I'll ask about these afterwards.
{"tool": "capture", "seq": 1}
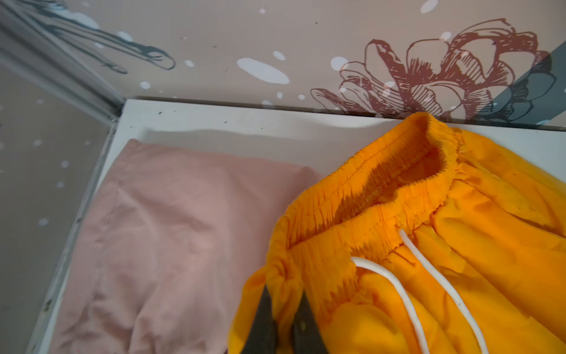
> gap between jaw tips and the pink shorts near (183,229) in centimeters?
14.7 cm.
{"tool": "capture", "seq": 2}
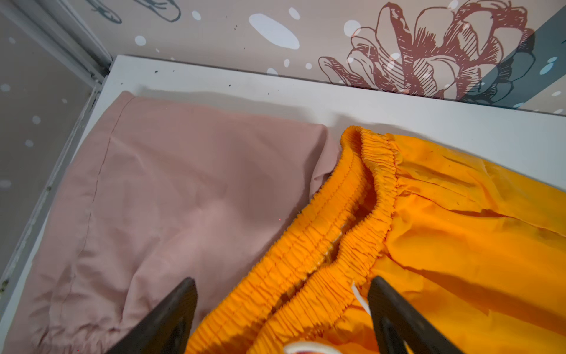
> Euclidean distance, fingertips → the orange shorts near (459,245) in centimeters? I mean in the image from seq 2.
21.8 cm.
